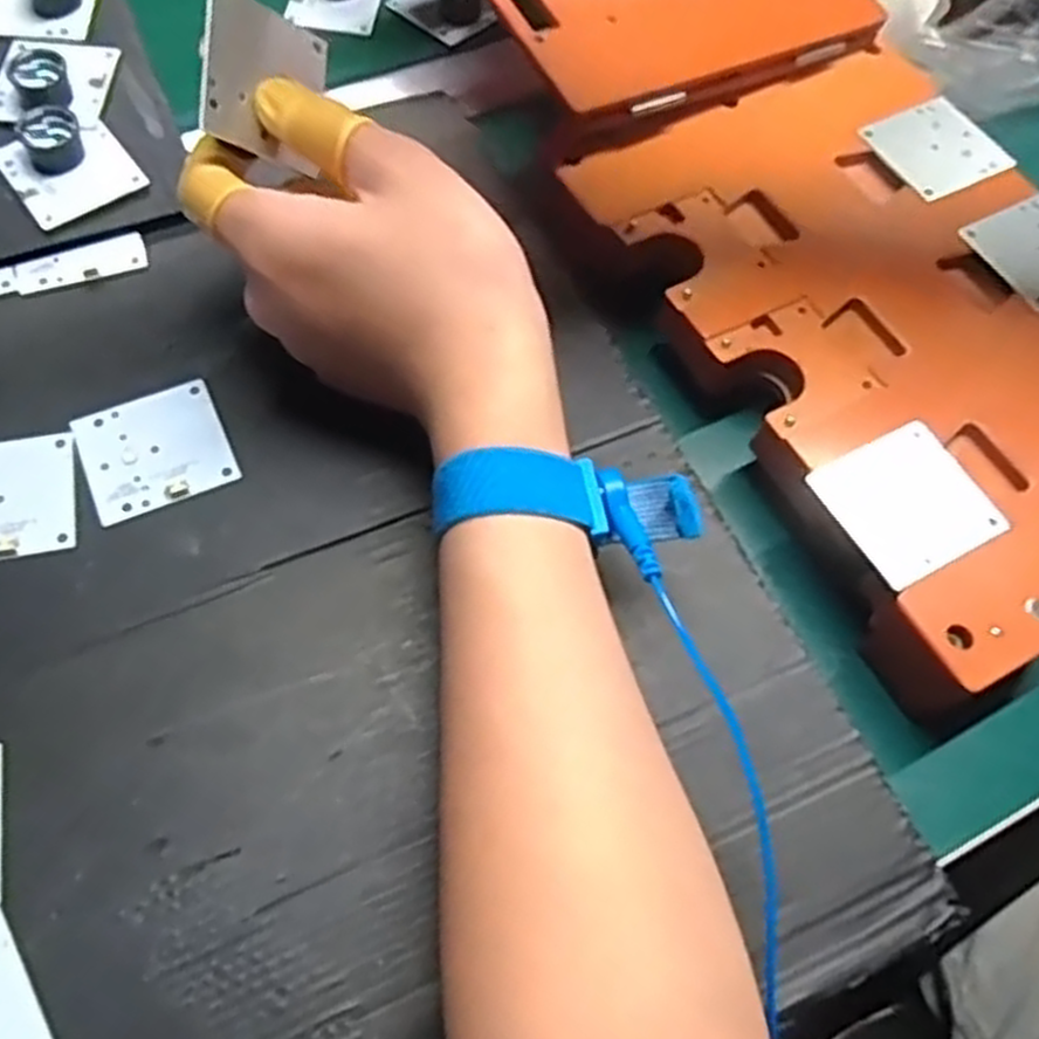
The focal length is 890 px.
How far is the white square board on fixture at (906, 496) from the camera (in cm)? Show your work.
Opposite edges: (860, 446), (955, 561)
Physical span ~ 4.7 cm
Span in the image = sqrt((955 - 860)**2 + (561 - 446)**2) = 149 px
Distance = focal length * physical span / span in the image = 890 * 4.7 / 149 = 28.1 cm
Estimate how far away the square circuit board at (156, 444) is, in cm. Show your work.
Opposite edges: (85, 475), (224, 429)
Physical span ~ 5.0 cm
Span in the image = sqrt((224 - 85)**2 + (475 - 429)**2) = 146 px
Distance = focal length * physical span / span in the image = 890 * 5.0 / 146 = 30.5 cm
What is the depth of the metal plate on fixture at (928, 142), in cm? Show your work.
Opposite edges: (860, 131), (1016, 164)
Physical span ~ 6.5 cm
Span in the image = sqrt((1016 - 860)**2 + (164 - 131)**2) = 159 px
Distance = focal length * physical span / span in the image = 890 * 6.5 / 159 = 36.4 cm
